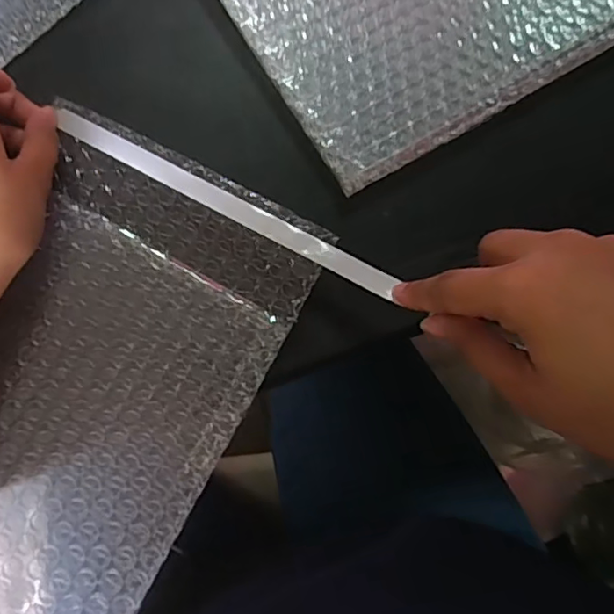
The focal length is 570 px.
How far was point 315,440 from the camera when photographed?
0.561 m

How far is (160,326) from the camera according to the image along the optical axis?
0.984ft

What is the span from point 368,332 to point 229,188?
4.31 inches

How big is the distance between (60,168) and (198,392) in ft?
0.496

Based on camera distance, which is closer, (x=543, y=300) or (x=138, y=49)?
(x=543, y=300)

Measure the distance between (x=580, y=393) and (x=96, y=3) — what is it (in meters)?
0.334

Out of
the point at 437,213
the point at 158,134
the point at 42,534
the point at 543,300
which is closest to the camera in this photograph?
the point at 543,300

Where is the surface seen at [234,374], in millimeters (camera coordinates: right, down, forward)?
(-40, 34, 299)

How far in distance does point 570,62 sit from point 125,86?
0.881 ft

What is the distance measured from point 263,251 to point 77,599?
194 mm

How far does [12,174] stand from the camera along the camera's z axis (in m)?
0.261

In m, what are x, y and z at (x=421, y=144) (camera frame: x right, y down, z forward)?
(0.063, -0.094, 0.327)

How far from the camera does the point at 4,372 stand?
286 millimetres

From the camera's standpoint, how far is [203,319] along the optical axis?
30.1 centimetres

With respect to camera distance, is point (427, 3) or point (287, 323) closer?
point (287, 323)

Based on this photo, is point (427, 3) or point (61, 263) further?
point (427, 3)

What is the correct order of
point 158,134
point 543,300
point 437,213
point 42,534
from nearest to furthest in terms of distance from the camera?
point 543,300 → point 42,534 → point 158,134 → point 437,213

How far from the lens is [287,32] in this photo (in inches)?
12.91

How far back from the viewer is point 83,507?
0.934 feet

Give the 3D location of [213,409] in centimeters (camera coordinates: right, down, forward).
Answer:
(-5.1, 5.2, 29.7)

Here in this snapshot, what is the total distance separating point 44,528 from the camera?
283 millimetres

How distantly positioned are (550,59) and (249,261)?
221mm

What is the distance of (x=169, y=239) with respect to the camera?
307mm
